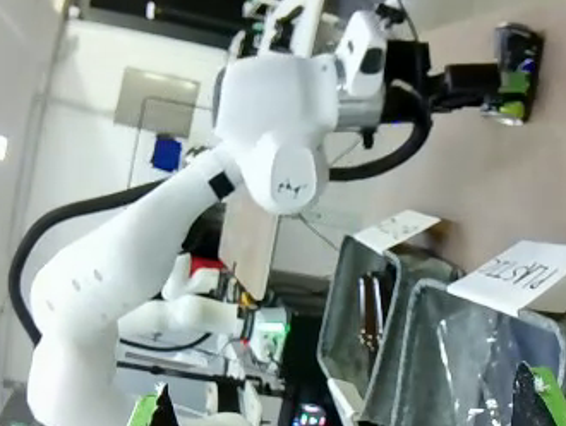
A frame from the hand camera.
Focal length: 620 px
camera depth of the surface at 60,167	478.6 centimeters
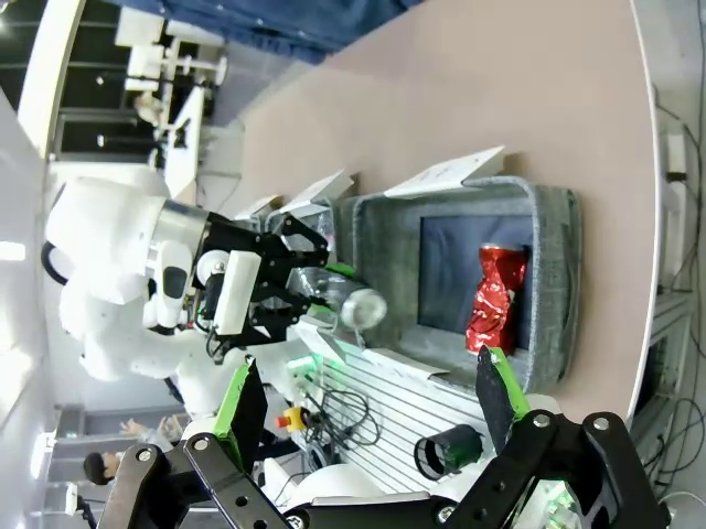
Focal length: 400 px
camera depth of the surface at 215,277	34.5 centimeters
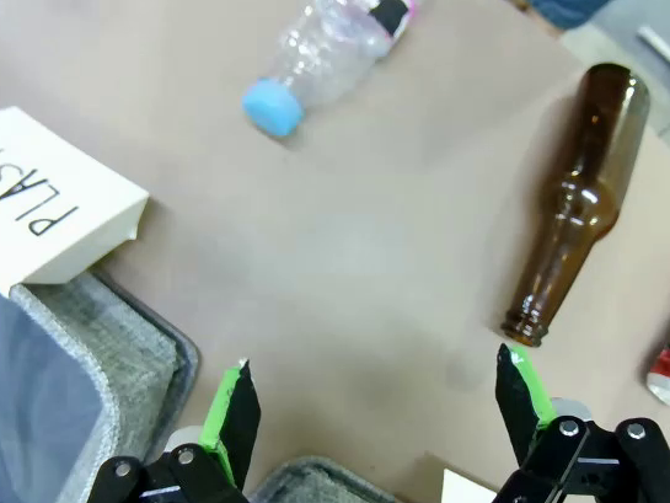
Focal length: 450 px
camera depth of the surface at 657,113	124.1 centimeters
